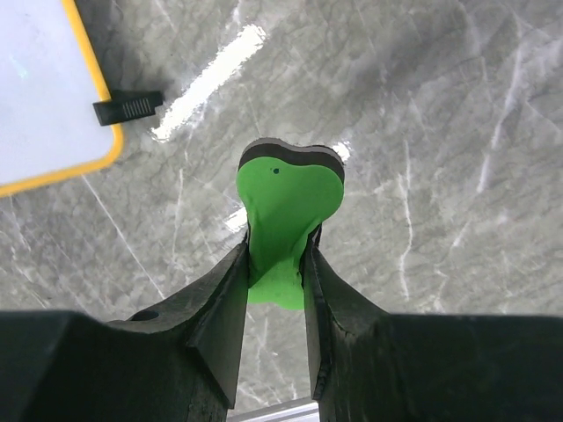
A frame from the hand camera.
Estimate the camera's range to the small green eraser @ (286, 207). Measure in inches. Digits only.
4.7
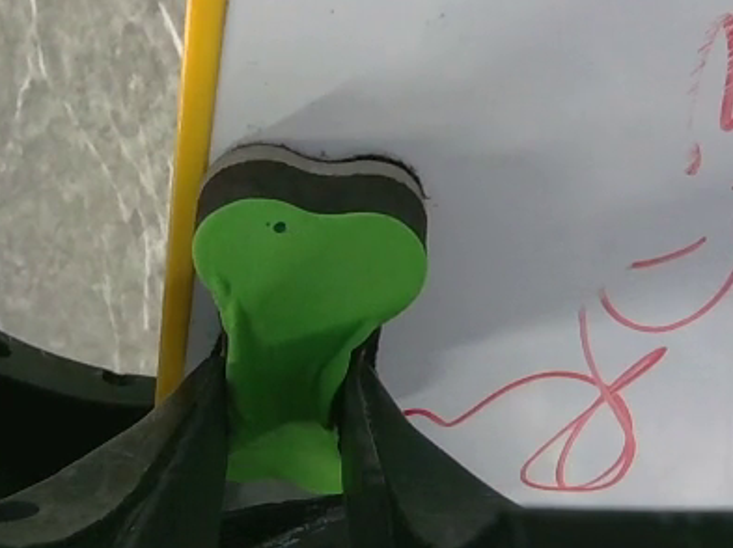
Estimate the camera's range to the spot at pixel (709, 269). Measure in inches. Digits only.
5.6
